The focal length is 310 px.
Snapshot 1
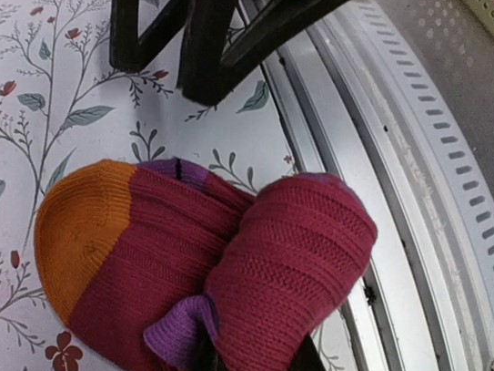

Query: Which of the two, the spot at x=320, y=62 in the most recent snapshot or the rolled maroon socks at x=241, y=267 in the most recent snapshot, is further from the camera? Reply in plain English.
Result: That would be the spot at x=320, y=62 in the most recent snapshot.
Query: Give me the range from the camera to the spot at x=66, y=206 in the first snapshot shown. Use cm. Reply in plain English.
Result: Its depth is about 10.6 cm.
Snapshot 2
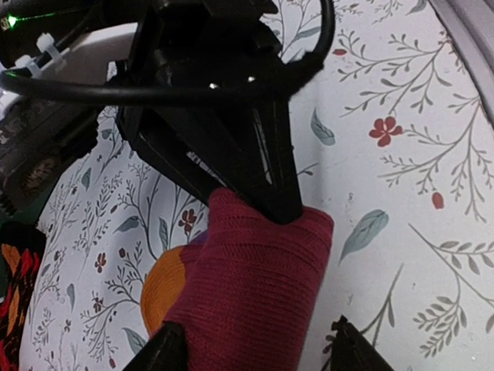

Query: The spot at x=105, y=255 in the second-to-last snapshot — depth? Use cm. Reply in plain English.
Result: Approximately 10.1 cm.
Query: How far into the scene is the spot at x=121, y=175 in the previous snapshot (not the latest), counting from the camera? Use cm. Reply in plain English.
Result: It's roughly 11.0 cm from the lens.
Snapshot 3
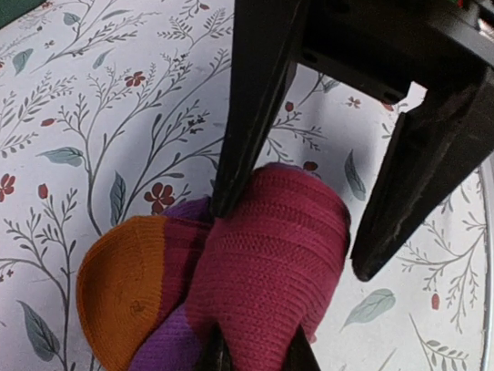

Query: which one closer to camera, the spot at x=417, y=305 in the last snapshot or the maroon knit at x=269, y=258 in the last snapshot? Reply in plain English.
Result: The maroon knit at x=269, y=258 in the last snapshot is closest.
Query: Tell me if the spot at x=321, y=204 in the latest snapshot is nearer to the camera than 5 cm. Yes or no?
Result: No.
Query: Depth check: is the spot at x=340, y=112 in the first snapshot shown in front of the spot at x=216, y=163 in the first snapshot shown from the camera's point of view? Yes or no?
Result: No.
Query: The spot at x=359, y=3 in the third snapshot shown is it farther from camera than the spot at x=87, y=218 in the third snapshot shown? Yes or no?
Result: No.
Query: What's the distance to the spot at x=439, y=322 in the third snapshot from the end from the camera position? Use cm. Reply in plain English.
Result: Roughly 12.5 cm.
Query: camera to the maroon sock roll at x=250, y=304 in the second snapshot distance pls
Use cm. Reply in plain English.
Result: The depth is 9.9 cm.
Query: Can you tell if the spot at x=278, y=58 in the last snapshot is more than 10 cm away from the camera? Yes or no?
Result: No.
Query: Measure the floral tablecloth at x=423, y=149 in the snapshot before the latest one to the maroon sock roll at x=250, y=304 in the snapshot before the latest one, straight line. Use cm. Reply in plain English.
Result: Approximately 11.0 cm.
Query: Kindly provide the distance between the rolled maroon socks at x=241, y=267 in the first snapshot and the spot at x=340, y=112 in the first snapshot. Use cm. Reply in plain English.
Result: Just about 11.9 cm.
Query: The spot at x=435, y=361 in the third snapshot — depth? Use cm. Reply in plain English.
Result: Its depth is about 11.3 cm.
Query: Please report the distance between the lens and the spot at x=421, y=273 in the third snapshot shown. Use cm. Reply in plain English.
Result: About 13.5 cm from the camera.
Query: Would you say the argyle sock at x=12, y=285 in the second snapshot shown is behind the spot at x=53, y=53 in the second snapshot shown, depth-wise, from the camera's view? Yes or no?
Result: Yes.
